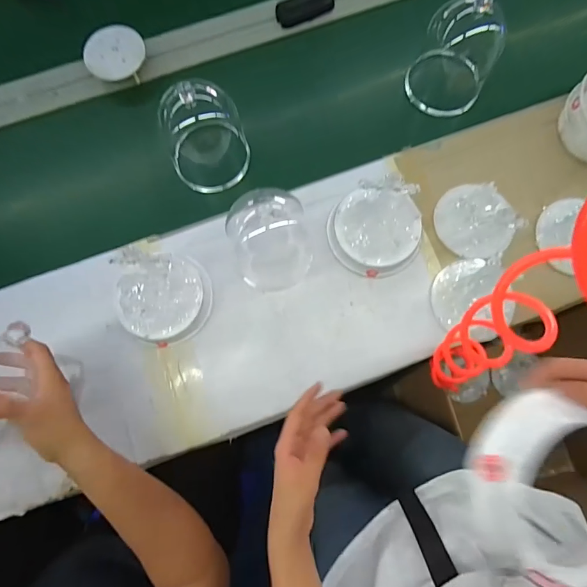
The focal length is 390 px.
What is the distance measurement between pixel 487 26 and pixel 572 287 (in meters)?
0.447

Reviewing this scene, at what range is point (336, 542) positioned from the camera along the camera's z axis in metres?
0.550

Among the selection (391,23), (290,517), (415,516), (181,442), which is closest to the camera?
(290,517)

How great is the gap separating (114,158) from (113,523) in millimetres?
641

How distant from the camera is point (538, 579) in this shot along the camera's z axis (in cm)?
26.7

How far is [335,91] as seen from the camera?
69.1cm

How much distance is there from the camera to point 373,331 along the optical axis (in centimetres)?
63.9

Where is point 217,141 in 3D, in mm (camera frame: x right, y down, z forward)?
(-123, -245, 626)

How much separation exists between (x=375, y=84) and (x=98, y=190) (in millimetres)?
595

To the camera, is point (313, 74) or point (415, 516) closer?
point (415, 516)

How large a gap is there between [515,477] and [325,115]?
0.630 metres

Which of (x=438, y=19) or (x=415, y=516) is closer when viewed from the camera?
(x=415, y=516)

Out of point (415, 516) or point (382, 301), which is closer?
point (415, 516)

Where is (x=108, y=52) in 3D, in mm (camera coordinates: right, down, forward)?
(-318, -414, 667)

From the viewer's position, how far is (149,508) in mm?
493

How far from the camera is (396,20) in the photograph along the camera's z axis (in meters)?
0.656

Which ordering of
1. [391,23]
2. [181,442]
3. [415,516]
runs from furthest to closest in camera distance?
[391,23] > [181,442] > [415,516]

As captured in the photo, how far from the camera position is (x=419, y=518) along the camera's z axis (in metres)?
0.446

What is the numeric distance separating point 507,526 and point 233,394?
1.333ft

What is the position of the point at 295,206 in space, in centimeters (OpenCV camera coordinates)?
(0.3, -12.0, 53.9)

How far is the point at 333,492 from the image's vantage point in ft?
2.163

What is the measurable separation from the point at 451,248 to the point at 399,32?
1.254 feet

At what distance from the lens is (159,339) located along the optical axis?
23.14 inches
